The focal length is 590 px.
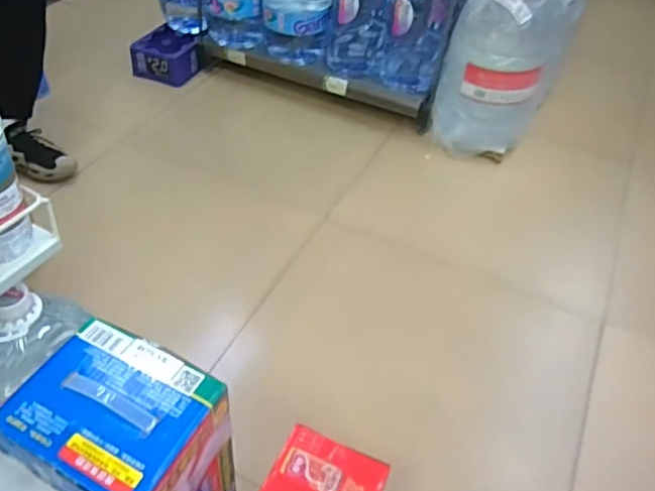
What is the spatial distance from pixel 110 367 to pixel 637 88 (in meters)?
1.890

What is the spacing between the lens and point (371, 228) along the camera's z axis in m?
1.357

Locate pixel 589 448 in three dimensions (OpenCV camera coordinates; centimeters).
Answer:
(46.7, 36.0, 110.2)

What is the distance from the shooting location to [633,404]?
1.151 metres

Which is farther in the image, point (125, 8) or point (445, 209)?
point (125, 8)

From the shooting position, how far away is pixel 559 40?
60.61 inches

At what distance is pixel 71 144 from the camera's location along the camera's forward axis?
1.627 m

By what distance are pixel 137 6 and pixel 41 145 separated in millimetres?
1119

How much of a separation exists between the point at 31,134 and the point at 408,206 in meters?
0.948

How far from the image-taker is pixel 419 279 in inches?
50.37

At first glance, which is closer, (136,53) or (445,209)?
(445,209)

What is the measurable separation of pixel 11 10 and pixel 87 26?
99.6cm

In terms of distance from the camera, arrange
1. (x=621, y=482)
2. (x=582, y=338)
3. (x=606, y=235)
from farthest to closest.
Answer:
1. (x=606, y=235)
2. (x=582, y=338)
3. (x=621, y=482)

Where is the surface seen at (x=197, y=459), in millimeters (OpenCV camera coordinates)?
(-122, 200, 557)

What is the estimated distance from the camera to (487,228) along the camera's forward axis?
4.603ft

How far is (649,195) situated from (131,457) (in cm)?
145.5

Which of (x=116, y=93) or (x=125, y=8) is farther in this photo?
(x=125, y=8)

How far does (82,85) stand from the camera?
179.8cm

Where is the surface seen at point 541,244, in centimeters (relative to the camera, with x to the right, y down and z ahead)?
(48.7, -0.4, 137.8)

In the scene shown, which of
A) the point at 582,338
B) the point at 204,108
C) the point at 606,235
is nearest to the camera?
the point at 582,338

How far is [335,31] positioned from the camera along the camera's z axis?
1680 millimetres

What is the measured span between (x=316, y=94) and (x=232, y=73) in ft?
0.952

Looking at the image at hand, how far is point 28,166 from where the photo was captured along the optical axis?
138.7 cm
